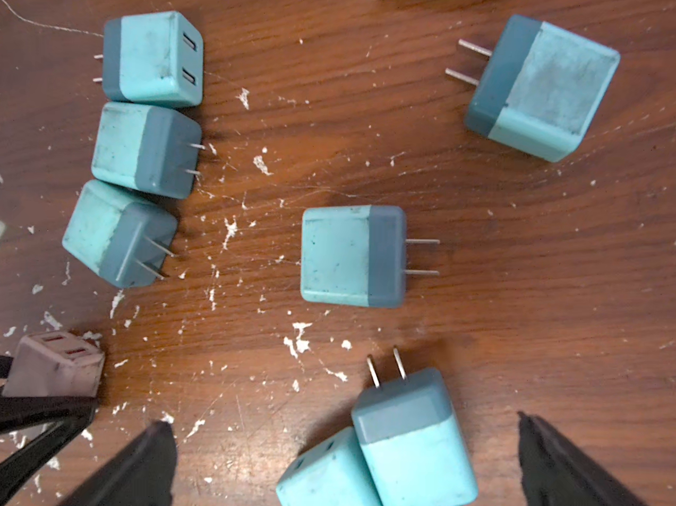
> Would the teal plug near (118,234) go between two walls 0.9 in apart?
No
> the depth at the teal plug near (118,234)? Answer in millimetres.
187
